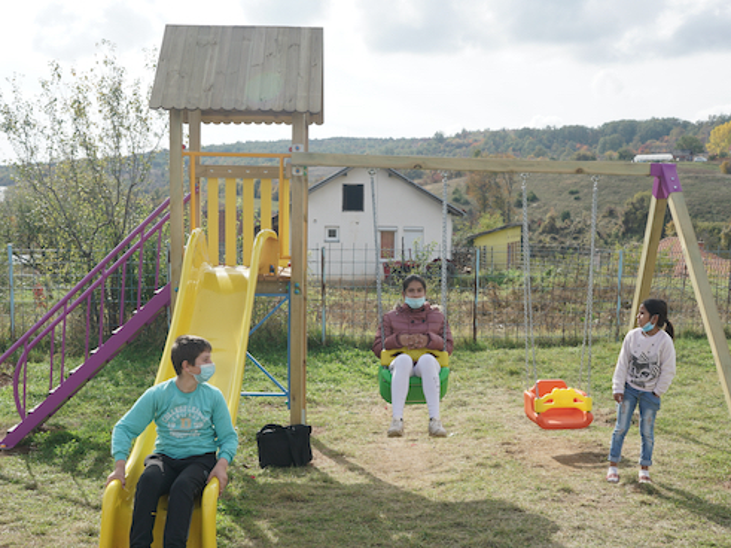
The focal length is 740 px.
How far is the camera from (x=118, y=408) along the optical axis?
940 cm

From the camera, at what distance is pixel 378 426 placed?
29.7ft

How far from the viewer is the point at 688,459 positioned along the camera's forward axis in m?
7.43

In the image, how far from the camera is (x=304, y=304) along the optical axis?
7.44 m

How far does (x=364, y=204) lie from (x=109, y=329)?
32.2 meters

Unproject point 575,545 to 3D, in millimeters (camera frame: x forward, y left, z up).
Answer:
(5164, -1507, -1950)

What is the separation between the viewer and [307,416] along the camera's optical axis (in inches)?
378

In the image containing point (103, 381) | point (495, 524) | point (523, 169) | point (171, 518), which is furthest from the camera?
point (103, 381)

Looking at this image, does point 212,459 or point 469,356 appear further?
point 469,356

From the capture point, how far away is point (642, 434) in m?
6.57

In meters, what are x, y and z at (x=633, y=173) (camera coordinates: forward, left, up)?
(7.21, -2.61, 0.97)

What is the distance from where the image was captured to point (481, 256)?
17083mm

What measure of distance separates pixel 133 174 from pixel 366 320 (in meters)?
5.36

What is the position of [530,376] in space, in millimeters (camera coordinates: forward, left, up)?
(11940, -2703, -1672)

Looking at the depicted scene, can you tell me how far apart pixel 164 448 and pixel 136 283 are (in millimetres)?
9414

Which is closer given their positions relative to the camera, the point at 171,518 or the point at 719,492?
the point at 171,518

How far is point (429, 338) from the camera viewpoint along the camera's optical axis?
23.1 feet

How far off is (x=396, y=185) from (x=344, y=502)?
41910 millimetres

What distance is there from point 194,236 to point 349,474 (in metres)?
2.81

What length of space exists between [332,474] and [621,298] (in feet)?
35.1

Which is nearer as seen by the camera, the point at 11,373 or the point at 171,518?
the point at 171,518

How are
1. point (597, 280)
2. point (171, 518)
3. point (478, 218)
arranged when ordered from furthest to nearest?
point (478, 218) → point (597, 280) → point (171, 518)

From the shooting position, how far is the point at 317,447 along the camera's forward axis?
807 cm
